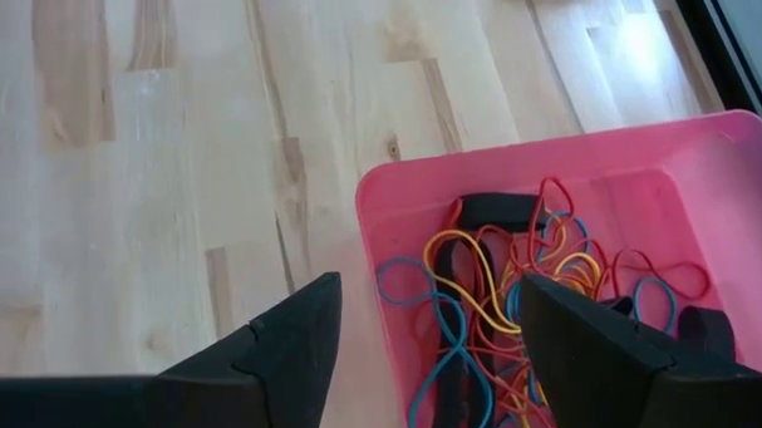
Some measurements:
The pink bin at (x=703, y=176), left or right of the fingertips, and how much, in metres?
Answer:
From here, 0.210 m to the right.
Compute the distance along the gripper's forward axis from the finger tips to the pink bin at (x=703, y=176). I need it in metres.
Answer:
0.192 m forward.
